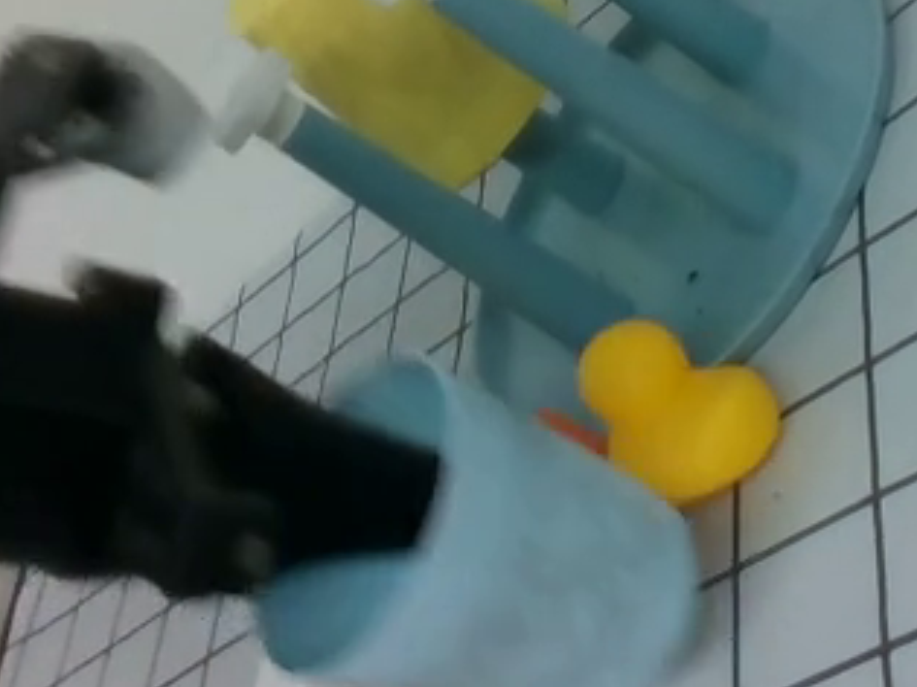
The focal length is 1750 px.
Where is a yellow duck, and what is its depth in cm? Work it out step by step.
Position in the image: (682, 411)
Opposite edges: (586, 347), (757, 468)
Span in pixels = sqrt((757 - 586)^2 + (468 - 347)^2) = 209 px
True span: about 5.1 cm
Distance = focal length * true span / span in pixels = 1750 * 5.1 / 209 = 42.7 cm
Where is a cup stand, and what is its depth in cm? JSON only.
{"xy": [810, 91], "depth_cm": 46.9}
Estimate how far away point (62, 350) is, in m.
0.327
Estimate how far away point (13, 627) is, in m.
0.732
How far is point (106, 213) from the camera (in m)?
0.688
